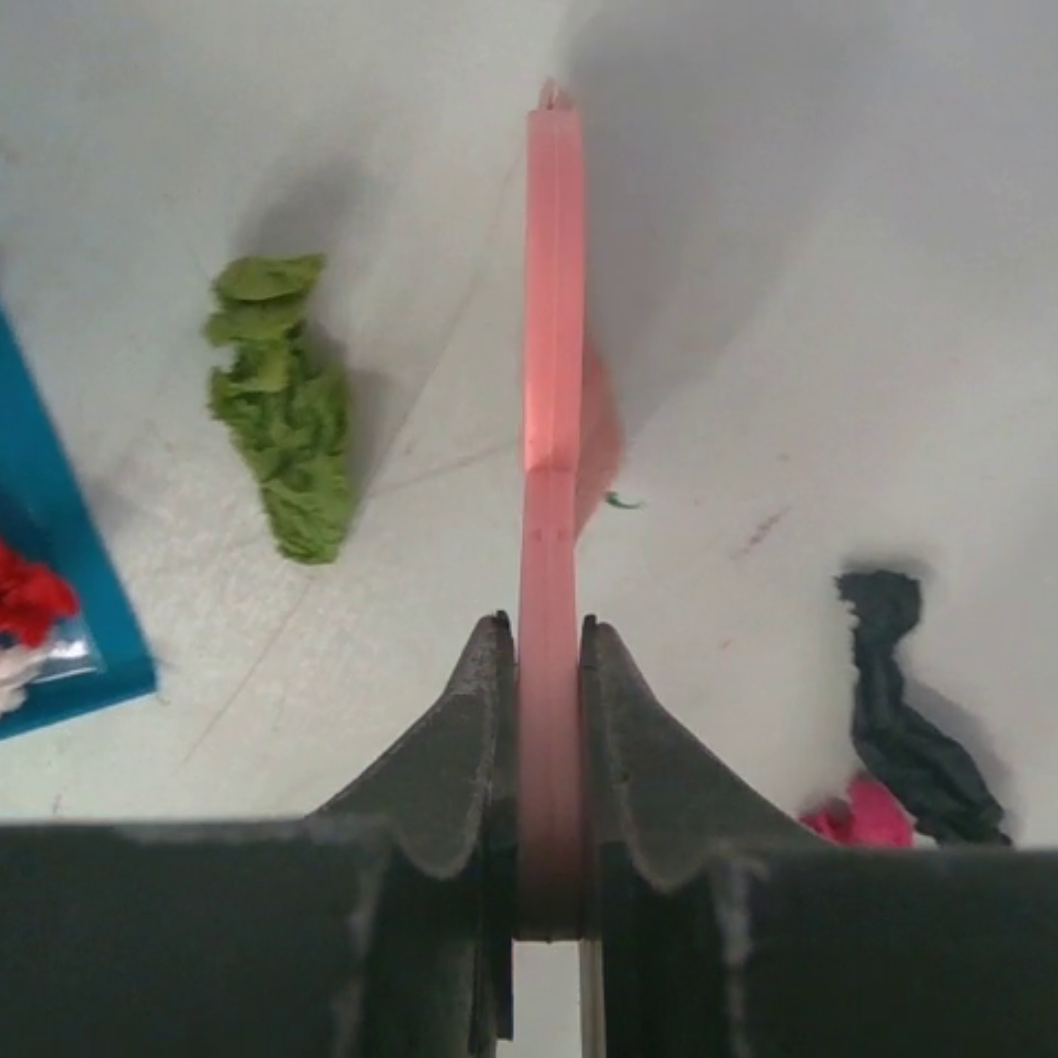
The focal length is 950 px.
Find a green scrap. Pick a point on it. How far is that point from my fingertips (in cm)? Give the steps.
Where the fingertips would meet: pixel (553, 637), depth ~ 14.9 cm
Green scrap: pixel (278, 391), depth ~ 25.0 cm
Forward = object depth - fingertip depth = 25.0 - 14.9 = 10.1 cm
Right of the fingertips ~ -7.3 cm
Down from the fingertips ~ -5.3 cm
Straight-line distance = sqrt(forward**2 + right**2 + down**2) = sqrt(10.1**2 + (-7.3)**2 + (-5.3)**2) = 13.5 cm
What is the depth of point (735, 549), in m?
0.299
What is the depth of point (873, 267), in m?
0.266
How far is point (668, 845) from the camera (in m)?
0.071
